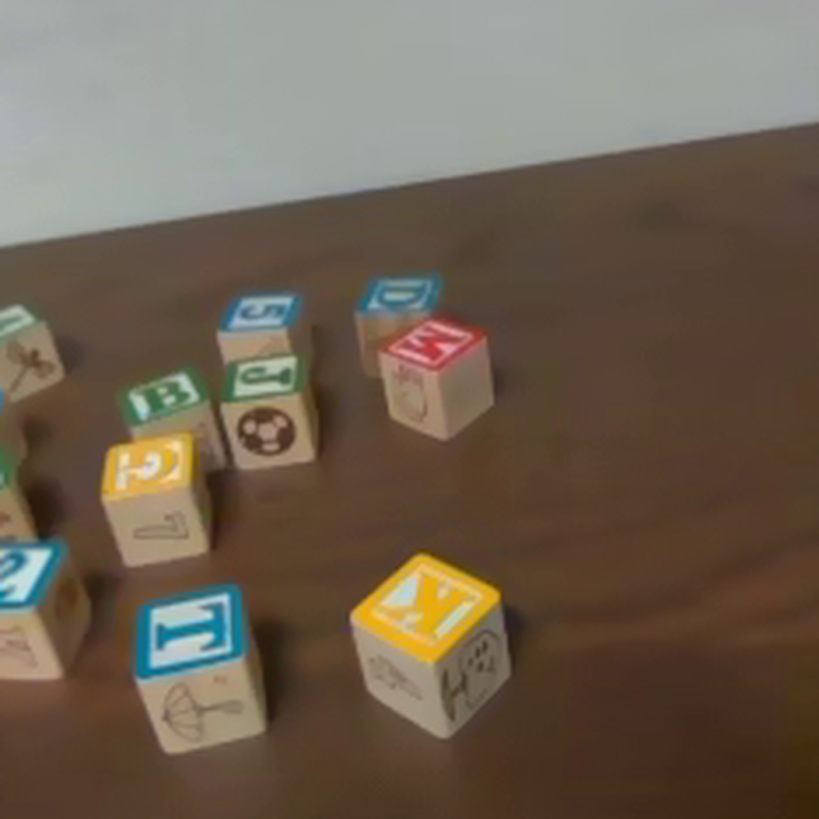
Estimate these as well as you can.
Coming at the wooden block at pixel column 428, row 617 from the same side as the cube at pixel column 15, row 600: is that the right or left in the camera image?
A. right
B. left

B

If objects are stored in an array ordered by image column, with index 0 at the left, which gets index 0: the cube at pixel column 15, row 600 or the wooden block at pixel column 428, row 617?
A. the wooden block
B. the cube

B

